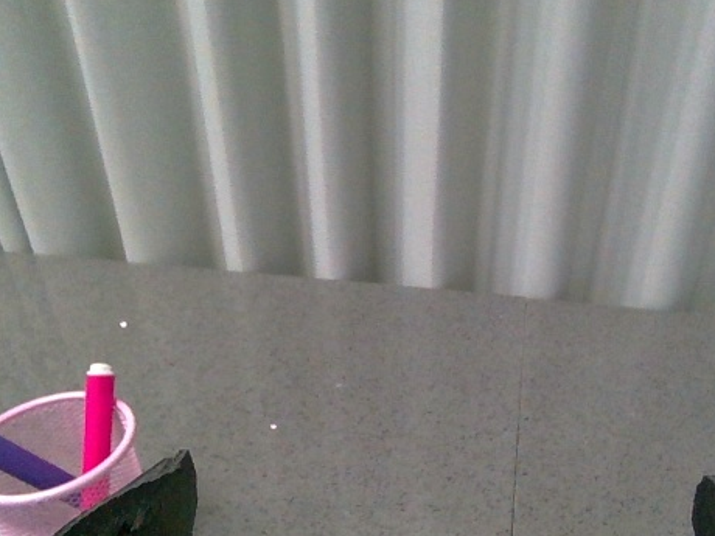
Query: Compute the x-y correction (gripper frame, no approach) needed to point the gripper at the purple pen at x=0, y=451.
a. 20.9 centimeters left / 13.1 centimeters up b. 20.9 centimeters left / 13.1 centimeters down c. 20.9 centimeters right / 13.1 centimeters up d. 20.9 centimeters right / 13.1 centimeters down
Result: b.
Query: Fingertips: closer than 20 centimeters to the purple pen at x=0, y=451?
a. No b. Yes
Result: a.
